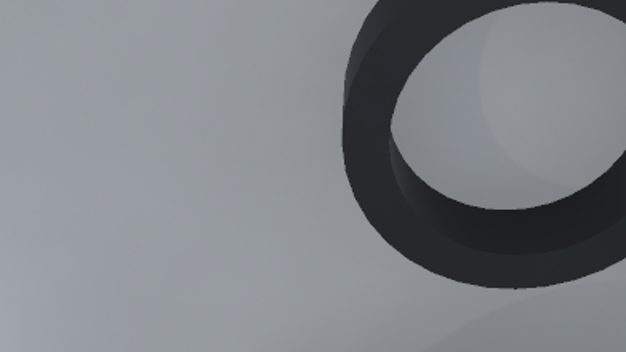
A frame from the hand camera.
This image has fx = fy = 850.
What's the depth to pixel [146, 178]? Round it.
0.26 m
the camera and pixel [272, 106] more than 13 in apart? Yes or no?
no
